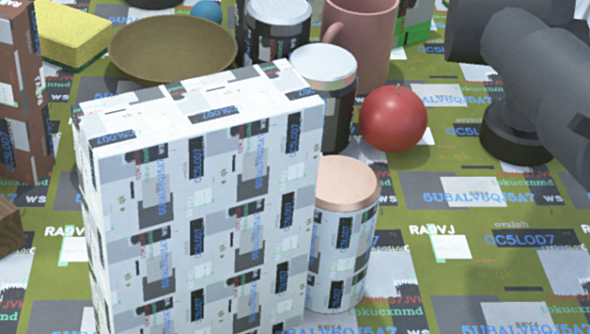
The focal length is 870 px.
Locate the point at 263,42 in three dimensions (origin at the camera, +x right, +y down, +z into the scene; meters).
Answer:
(-0.032, -0.124, 0.869)

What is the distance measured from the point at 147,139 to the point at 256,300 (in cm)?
19.0

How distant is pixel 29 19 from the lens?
736 millimetres

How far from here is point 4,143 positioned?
0.798 metres

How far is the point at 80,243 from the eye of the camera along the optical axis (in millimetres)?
768

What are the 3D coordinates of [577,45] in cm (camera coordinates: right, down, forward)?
(18.5, -7.9, 56.8)

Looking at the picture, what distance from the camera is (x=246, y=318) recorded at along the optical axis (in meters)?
0.672

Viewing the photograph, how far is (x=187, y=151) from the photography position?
54.1 cm

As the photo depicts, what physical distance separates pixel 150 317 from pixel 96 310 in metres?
0.065

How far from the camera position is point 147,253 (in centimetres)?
57.9

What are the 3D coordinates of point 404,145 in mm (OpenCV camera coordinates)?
(109, -22, 867)

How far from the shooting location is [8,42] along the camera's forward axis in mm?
722

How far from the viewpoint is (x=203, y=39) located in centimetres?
101.2

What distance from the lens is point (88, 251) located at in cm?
62.7
